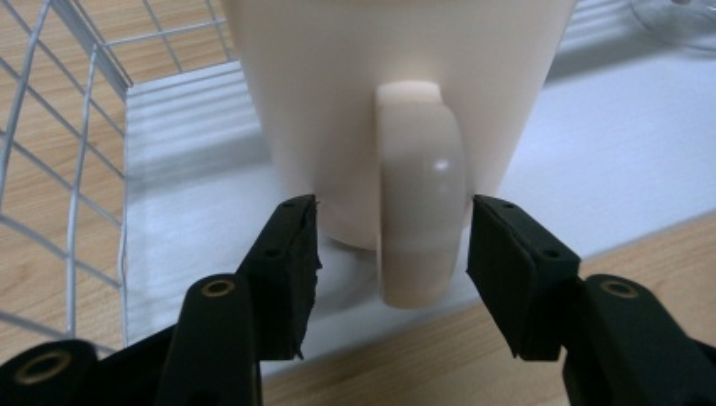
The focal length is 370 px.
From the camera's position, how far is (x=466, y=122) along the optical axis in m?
0.10

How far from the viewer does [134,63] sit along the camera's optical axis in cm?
21.3

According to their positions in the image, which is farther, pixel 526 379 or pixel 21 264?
pixel 21 264

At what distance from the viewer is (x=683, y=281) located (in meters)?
0.14

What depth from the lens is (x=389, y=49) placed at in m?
0.08

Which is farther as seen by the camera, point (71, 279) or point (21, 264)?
point (21, 264)

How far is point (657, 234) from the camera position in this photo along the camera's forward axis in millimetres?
147

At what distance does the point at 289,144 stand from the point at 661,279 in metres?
0.14

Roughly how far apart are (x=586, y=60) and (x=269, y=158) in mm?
160

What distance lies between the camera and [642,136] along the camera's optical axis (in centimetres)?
15.4

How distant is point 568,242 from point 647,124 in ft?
0.24

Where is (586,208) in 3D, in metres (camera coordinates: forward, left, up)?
(0.138, -0.086, -0.002)

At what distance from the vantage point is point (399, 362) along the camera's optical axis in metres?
0.12

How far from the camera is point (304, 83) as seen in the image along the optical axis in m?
0.09

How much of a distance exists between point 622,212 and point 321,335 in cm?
11.9

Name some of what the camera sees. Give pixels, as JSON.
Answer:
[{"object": "mug", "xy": [380, 93]}]

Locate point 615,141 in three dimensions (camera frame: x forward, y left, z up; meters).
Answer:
(0.153, -0.108, 0.026)

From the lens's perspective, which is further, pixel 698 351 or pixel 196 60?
pixel 196 60
